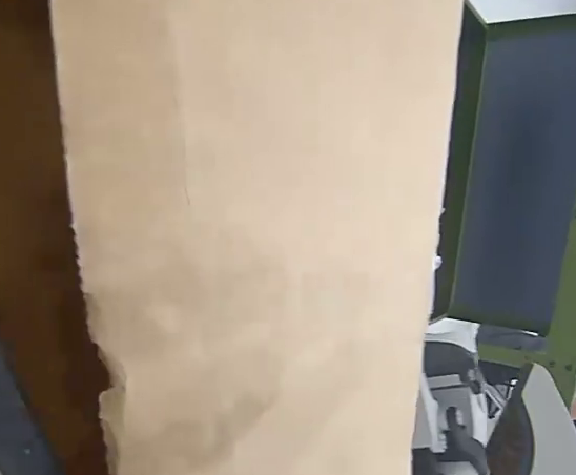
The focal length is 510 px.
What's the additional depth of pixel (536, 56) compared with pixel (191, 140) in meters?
Around 1.041 meters.
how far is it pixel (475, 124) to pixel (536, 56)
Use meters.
Around 0.175 meters.
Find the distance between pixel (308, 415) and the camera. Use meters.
Around 0.149 meters.
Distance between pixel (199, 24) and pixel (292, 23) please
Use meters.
Around 0.026 meters.
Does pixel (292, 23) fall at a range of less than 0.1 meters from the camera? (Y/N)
N.
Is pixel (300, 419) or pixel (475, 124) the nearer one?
Pixel (300, 419).
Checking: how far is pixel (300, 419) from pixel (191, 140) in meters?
Around 0.085 meters.
